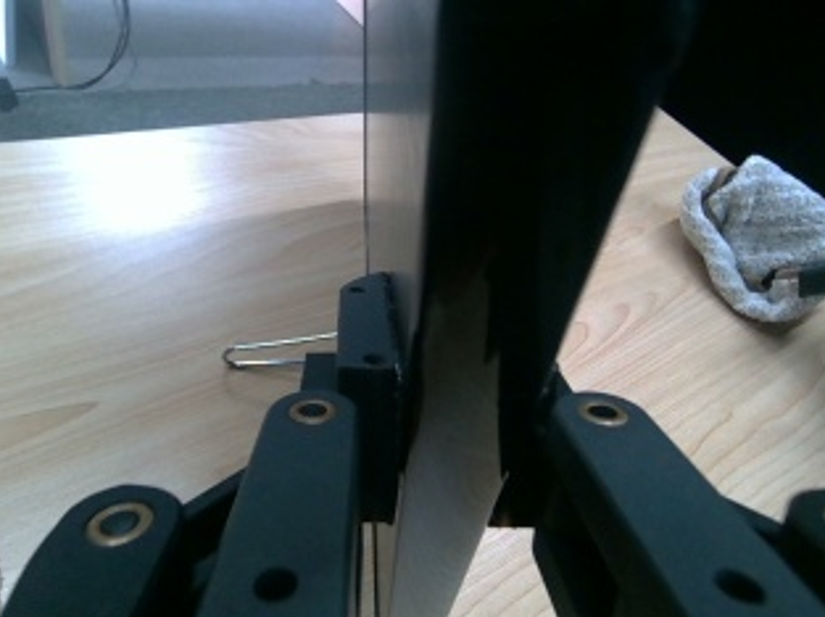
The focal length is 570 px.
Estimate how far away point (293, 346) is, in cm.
30.1
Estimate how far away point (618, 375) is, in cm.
35.3
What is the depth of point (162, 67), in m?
1.616
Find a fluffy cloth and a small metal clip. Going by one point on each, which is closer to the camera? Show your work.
Fluffy cloth: at (765, 228), depth ≈ 43.2 cm
Small metal clip: at (233, 362), depth ≈ 28.4 cm
Comparison: 28.4 < 43.2
Closer: small metal clip
